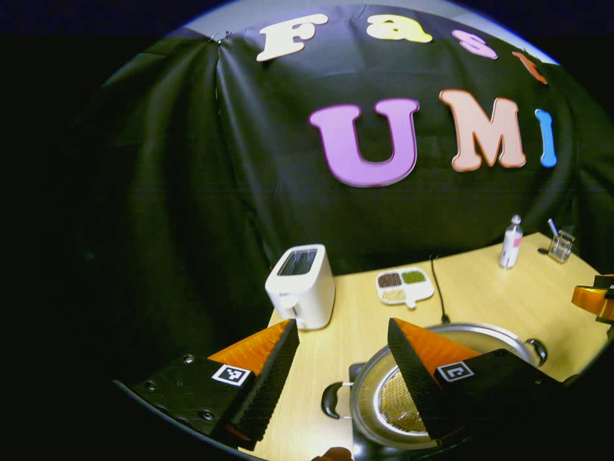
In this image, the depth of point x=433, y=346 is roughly 82mm.
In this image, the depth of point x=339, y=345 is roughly 382mm.
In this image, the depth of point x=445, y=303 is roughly 405mm.
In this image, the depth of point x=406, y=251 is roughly 640mm.
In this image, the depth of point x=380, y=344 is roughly 358mm.
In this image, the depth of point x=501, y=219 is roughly 507mm.
